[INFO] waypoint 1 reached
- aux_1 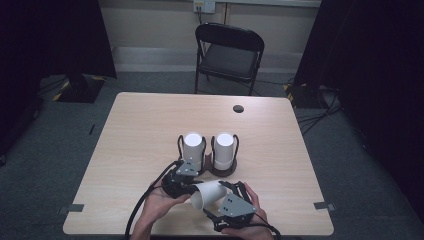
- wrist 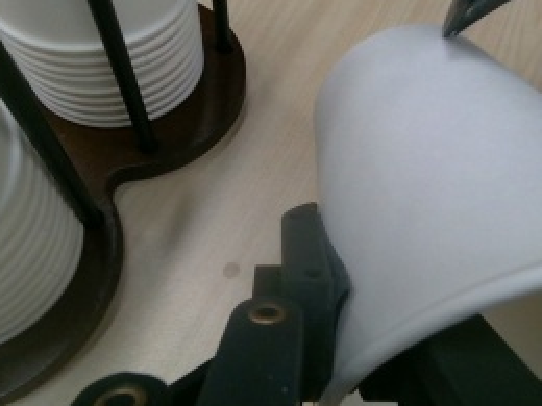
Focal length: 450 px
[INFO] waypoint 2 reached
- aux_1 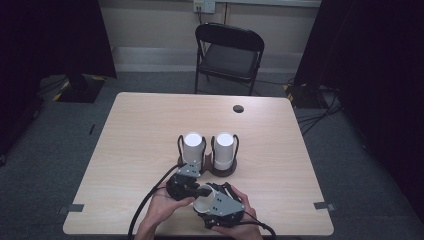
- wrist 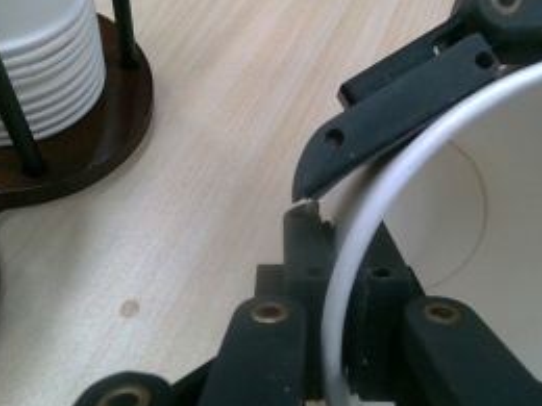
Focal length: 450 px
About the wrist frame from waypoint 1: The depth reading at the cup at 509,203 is 6.6 cm.
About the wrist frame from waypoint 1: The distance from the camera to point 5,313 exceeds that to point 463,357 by 8.0 cm.
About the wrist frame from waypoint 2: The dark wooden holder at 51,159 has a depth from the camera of 17.1 cm.
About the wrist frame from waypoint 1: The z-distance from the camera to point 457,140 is 7.8 cm.
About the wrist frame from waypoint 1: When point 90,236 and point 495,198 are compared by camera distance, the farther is point 90,236.
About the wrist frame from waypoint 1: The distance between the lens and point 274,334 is 6.4 cm.
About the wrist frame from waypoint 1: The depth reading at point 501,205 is 6.6 cm.
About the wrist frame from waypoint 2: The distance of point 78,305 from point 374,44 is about 20.7 cm.
